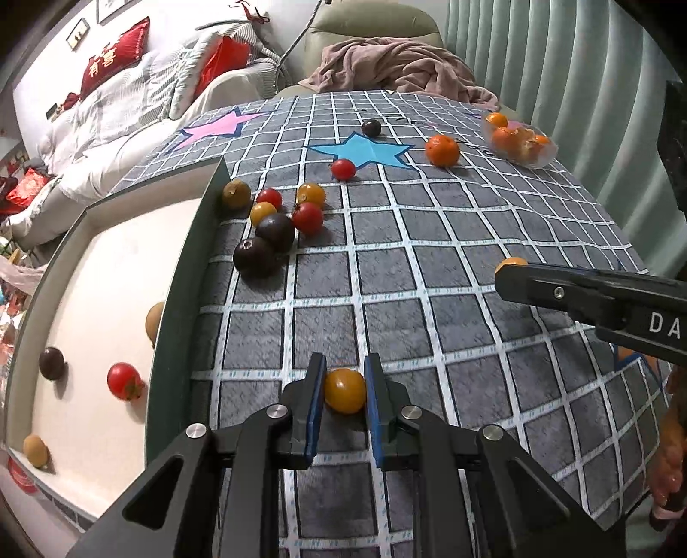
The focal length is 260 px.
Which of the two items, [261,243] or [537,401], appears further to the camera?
[261,243]

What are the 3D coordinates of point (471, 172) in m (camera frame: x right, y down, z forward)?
(0.139, -0.134, 0.249)

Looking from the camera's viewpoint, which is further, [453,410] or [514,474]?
[453,410]

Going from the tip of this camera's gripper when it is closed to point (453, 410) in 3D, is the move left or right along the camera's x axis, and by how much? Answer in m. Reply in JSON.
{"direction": "right", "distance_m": 0.052}

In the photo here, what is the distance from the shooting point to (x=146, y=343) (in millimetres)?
130

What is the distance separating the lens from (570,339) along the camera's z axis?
5.09 inches

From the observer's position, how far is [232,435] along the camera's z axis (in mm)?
69

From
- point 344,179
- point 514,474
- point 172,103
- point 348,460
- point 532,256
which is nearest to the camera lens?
point 514,474

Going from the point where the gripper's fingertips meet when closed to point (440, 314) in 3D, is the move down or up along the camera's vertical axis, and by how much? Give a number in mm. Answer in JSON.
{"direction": "up", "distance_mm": 23}

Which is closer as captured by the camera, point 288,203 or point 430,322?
point 430,322

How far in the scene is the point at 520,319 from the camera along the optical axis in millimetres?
141

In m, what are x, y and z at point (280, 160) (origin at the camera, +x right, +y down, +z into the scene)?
(-0.073, -0.146, 0.259)

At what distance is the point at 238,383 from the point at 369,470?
3.02 inches

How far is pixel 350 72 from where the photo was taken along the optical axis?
67.1cm

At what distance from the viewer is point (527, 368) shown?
0.122 m

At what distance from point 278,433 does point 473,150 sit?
38.6cm

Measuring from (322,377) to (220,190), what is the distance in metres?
0.187

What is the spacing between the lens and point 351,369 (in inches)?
4.54

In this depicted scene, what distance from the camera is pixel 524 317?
0.142 meters

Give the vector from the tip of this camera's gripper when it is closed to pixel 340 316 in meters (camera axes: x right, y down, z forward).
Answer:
(-0.003, -0.022, 0.015)

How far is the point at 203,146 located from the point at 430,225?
36.1 centimetres

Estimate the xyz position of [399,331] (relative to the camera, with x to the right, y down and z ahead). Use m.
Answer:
(0.029, 0.020, 0.140)

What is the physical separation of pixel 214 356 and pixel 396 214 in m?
0.164

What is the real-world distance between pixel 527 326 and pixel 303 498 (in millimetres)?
157

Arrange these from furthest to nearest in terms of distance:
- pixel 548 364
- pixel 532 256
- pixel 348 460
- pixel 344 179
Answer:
pixel 344 179 → pixel 532 256 → pixel 548 364 → pixel 348 460

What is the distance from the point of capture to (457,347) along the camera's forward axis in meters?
0.132

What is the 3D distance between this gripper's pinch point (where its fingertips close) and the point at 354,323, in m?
0.023
